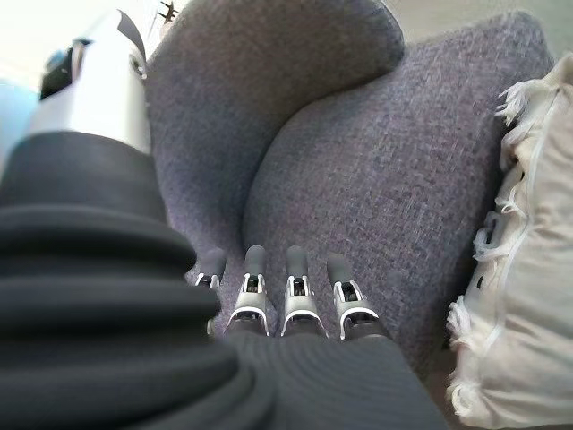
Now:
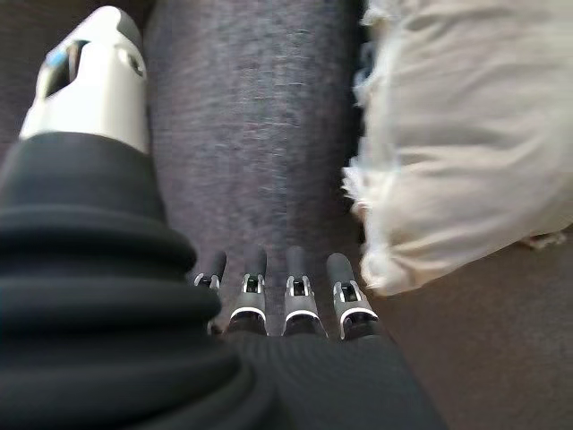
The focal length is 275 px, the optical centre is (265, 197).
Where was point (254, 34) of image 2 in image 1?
[405, 181]
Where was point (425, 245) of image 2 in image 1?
[511, 399]
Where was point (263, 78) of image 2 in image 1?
[403, 213]
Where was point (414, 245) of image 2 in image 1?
[503, 396]
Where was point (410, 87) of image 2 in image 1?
[529, 275]
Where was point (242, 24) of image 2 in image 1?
[396, 169]
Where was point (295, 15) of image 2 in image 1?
[444, 183]
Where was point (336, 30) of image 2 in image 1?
[472, 200]
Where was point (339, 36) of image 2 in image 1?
[474, 204]
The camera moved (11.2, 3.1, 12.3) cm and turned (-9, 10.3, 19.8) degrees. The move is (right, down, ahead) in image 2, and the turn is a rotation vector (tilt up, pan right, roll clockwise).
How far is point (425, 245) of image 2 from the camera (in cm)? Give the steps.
In image 1: (511, 399)
Lens distortion: small
With the camera's turn undone = (511, 399) rotated by (9, -10.3, -19.8) degrees = (457, 252)
Shift in x = 457 - 425 = 32 px
Pixels from centre = 457 - 265 = 192 px
Depth = (focal length * move right - pixels from centre * move ahead) / shift = (275 * 11.2 - 192 * 12.3) / 32 = (3080 - 2361.6) / 32 = 718.4 / 32 = 22.4 cm
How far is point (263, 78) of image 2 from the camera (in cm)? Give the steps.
In image 1: (403, 213)
Lens distortion: small
With the camera's turn undone = (403, 213) rotated by (9, -10.3, -19.8) degrees = (338, 134)
Shift in x = 338 - 263 = 75 px
Pixels from centre = 338 - 265 = 73 px
Depth = (focal length * move right - pixels from centre * move ahead) / shift = (275 * 11.2 - 73 * 12.3) / 75 = (3080 - 897.9) / 75 = 2182.1 / 75 = 29.1 cm
